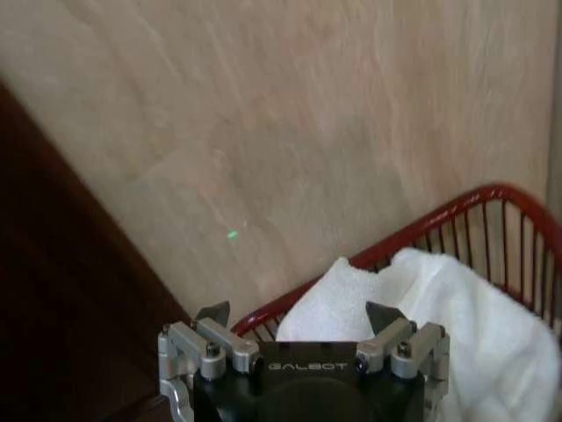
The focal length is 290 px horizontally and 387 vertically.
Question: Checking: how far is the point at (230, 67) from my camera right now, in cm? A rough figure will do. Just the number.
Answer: 28

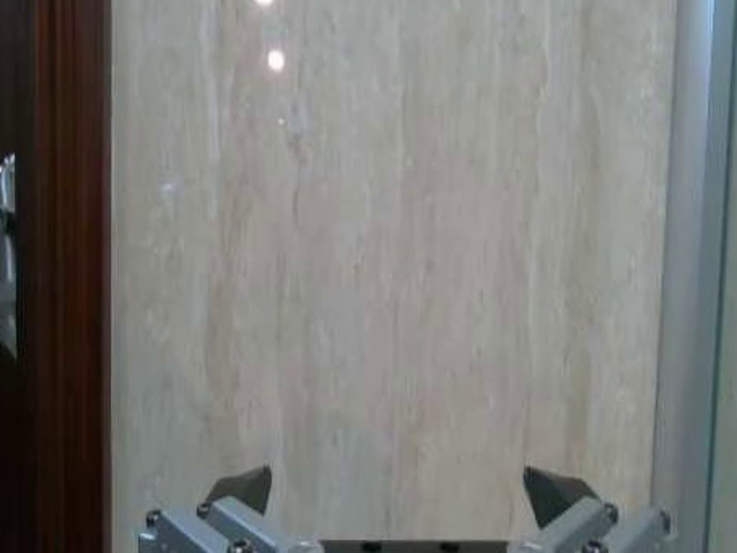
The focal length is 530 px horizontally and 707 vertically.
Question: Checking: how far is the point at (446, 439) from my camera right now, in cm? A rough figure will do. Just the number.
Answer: 49

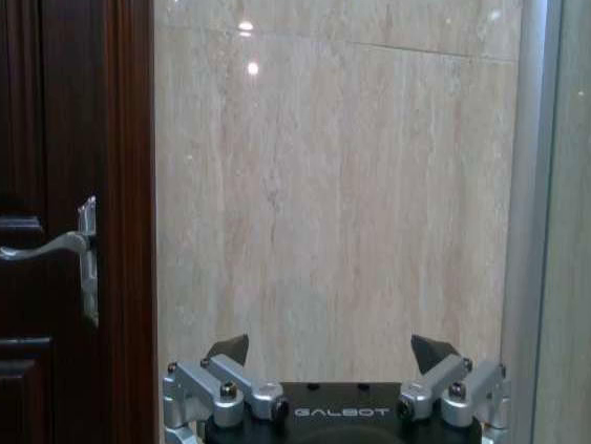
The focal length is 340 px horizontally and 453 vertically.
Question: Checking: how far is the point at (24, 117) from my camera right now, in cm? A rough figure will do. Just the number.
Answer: 53

